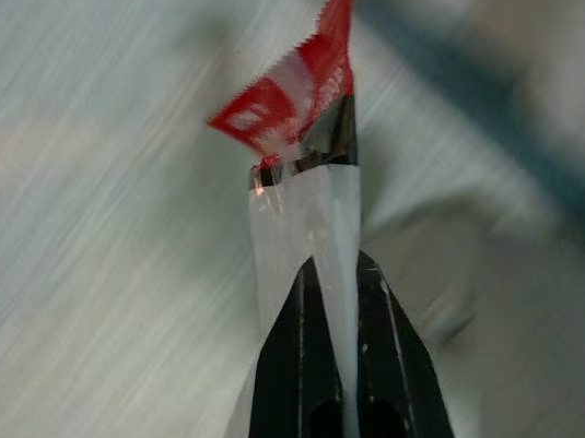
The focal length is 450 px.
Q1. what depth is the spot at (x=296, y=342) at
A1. About 0.076 meters.

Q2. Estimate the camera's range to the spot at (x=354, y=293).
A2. About 0.078 meters.

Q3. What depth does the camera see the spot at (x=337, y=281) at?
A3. About 0.079 meters.

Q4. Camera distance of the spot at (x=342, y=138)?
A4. About 0.085 meters.

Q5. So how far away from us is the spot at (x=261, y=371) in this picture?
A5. About 0.073 meters.

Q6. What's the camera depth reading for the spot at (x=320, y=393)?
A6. About 0.068 meters.

